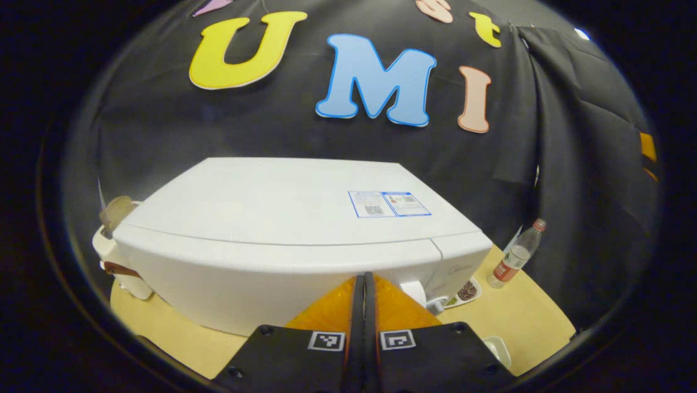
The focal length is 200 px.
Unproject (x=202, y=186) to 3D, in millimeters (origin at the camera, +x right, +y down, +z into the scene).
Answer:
(-203, -14, 222)

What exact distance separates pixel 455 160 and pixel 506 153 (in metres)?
0.265

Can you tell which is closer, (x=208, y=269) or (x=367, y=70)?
(x=208, y=269)

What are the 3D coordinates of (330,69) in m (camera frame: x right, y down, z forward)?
(-0.055, -0.384, 0.431)

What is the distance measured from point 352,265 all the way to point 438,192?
0.614m

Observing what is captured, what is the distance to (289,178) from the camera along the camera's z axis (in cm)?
27.6

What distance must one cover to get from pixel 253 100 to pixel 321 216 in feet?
1.435

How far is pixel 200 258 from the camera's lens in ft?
0.385

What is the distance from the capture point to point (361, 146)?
55.7cm

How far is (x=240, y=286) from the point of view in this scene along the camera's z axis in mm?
132

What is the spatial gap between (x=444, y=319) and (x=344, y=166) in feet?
1.371

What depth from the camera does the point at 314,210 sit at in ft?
0.665

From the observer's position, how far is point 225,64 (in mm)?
331

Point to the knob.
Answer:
(413, 292)

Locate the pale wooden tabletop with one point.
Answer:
(524,317)

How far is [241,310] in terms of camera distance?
15.2cm

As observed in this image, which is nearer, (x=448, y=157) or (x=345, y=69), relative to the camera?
(x=345, y=69)

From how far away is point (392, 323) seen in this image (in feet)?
0.263

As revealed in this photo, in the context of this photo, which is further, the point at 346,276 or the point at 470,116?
the point at 470,116
